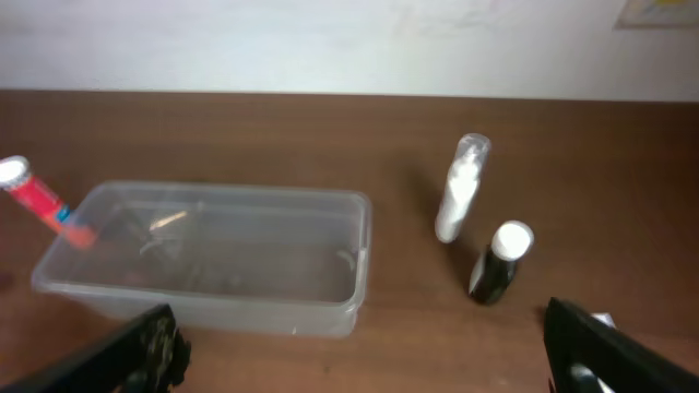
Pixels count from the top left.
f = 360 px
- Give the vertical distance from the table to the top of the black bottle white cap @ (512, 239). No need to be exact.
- Approximately 11 cm
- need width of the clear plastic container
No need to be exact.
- Approximately 15 cm
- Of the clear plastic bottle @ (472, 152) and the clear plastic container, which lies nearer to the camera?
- The clear plastic bottle
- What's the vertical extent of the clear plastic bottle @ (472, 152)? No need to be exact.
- Approximately 14 cm
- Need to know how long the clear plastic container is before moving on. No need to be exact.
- Approximately 32 cm
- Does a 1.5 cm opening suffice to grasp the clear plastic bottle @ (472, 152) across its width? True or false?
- False
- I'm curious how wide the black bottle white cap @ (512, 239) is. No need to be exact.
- Approximately 3 cm
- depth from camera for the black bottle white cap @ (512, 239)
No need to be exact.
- Approximately 32 cm
